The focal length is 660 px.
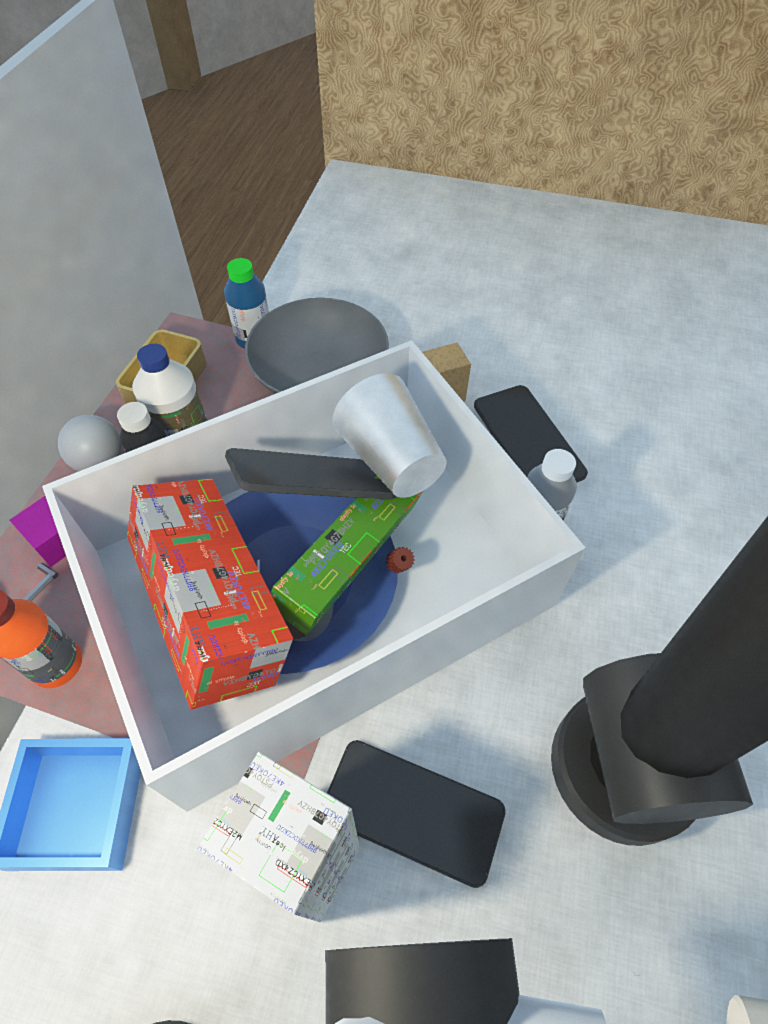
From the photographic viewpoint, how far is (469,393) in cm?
84.6

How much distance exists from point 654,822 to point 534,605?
0.206m

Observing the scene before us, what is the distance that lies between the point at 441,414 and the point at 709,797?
43.4 centimetres

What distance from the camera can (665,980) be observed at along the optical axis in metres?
0.513

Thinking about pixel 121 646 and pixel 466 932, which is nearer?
pixel 466 932

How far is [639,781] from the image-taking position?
469 mm

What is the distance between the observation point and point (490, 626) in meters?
0.619

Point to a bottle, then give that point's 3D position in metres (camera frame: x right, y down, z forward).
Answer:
(167, 390), at (-0.228, -0.128, 0.698)

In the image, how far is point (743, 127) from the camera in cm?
94.3

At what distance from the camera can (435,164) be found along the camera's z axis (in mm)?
1101

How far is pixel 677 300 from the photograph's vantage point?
0.946m

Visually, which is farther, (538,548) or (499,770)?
(538,548)

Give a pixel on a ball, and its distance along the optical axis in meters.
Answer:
[88,442], 0.722 meters

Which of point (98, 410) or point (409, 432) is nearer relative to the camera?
point (409, 432)

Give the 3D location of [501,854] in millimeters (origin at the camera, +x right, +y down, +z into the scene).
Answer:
(100, 290, 560)

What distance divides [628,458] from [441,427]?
237 millimetres

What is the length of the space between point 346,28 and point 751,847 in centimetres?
113.5

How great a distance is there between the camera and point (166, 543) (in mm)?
583

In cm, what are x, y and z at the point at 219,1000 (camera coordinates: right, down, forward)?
(-12.6, 37.3, 50.5)
